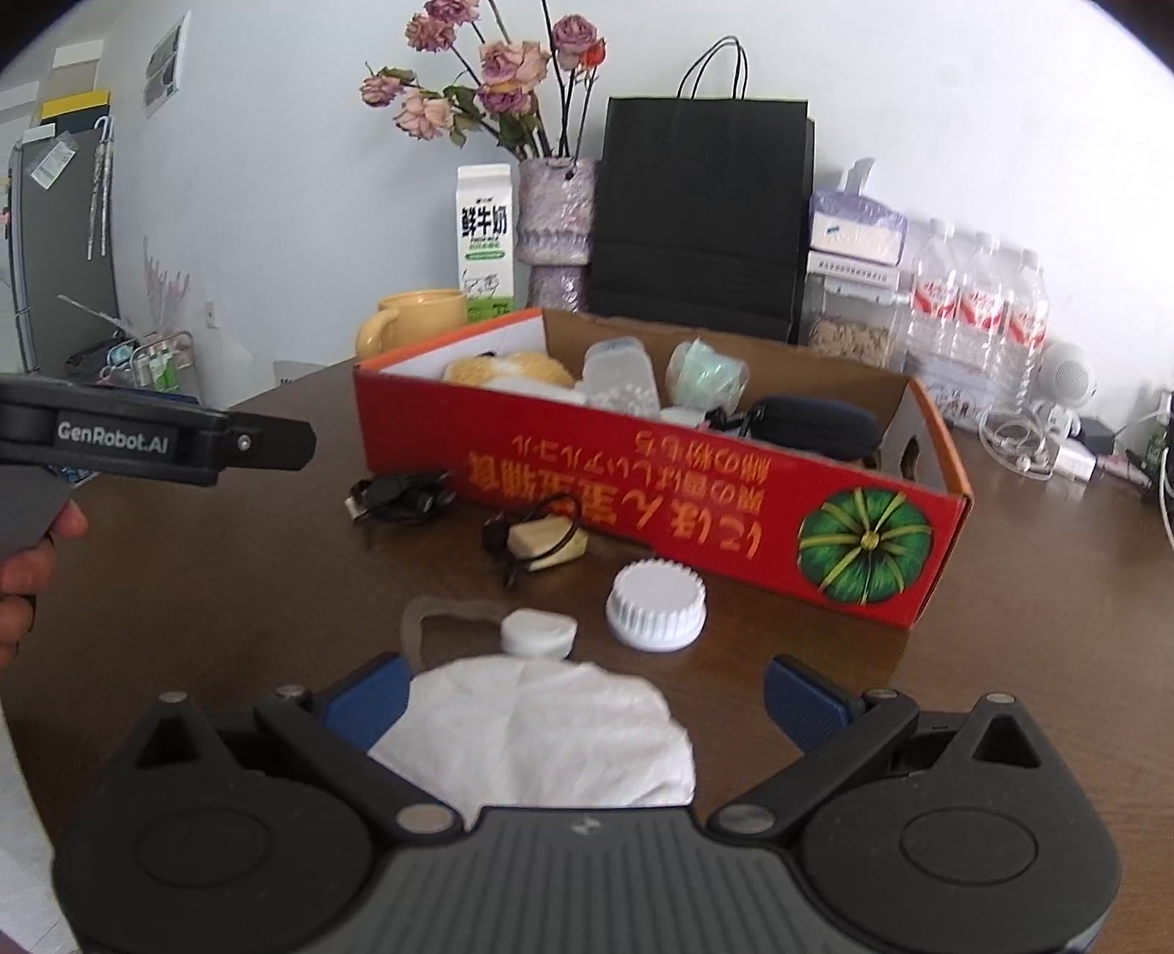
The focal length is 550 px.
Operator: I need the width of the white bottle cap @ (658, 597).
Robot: roughly 0.039 meters
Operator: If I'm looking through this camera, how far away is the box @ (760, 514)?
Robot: roughly 0.226 meters
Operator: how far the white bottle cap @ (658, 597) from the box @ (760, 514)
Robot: roughly 0.058 meters
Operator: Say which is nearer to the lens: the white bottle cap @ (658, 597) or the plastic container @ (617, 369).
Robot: the white bottle cap
